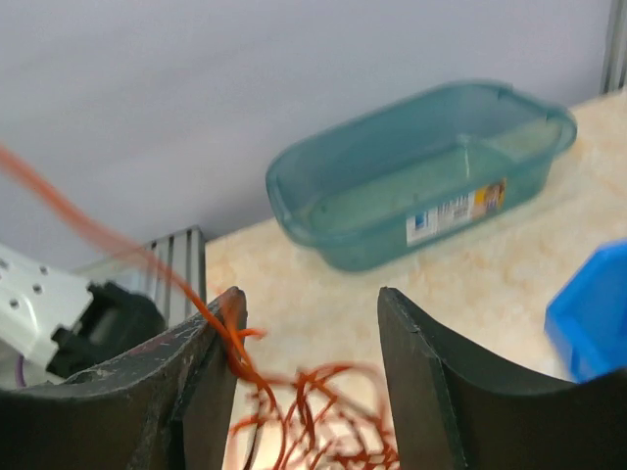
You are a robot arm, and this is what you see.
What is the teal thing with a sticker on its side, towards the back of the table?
It is an open, empty-looking plastic tub.

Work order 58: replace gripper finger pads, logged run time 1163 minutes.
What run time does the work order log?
1163 minutes

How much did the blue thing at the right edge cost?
Can't tell from the photo.

what depth is the teal tub at (x=419, y=171) at
636 mm

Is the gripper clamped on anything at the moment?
No, its jaws look open.

